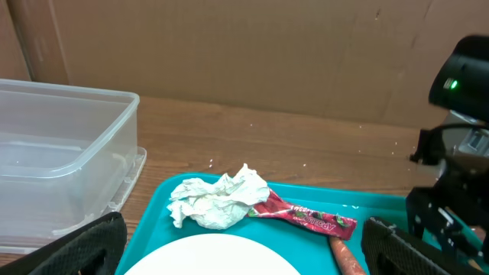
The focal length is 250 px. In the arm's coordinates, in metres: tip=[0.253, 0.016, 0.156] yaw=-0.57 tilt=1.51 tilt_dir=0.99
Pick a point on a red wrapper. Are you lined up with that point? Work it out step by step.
Red wrapper: pixel (331, 224)
Going straight down, the gripper lands: below the picture
Error right in the picture ≈ 0.119 m
Error up in the picture ≈ 0.132 m
Picture right, in the arm's axes = (cos(yaw), sin(yaw)) = (cos(-0.57), sin(-0.57)) = (0.842, -0.540)
Picture up, in the arm's axes = (-sin(yaw), cos(yaw)) = (0.540, 0.842)
Move = error right · picture right + error up · picture up = 0.119 · (0.842, -0.540) + 0.132 · (0.540, 0.842) = (0.171, 0.047) m
New position = tip + move = (0.253, 0.016) + (0.171, 0.047) = (0.424, 0.063) m
Distance to move = √(0.171² + 0.047²) = 0.177 m
Lined up (within 0.02 m)? 0.177 ≥ 0.02, so no
